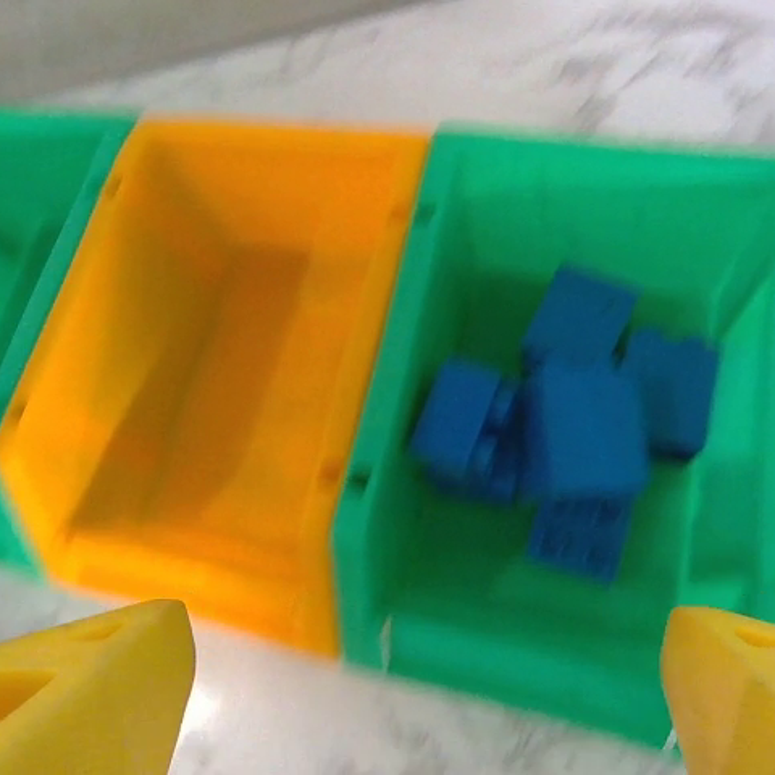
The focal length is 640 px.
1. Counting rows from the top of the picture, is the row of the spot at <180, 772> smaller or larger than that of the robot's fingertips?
larger
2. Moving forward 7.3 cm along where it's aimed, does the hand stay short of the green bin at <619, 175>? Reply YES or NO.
YES
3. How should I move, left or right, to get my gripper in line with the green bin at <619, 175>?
right
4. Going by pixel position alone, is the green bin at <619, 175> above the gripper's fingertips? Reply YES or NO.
YES
